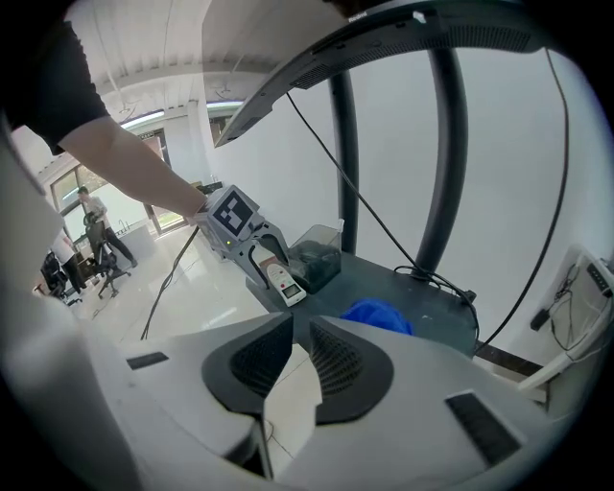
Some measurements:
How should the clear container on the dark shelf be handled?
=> It should be gripped gently and kept level to avoid cracking it or spilling anything inside.
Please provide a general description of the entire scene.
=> The photo shows a bright indoor room viewed through a wide-angle lens, with black gripper fingers in the foreground and a dark shelf beyond them. A person's arm extends from the left towards another gripper bearing a black-and-white square marker, near a clear container and a blue item. People and office chairs are visible in the background on the left.
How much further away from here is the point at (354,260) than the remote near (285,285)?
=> ~6.7 centimetres
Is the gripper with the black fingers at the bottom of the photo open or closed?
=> The gripper is slightly open, with a narrow gap visible between its fingertips.
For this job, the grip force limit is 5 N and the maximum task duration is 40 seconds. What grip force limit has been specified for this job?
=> The specified grip force limit is 5 N.
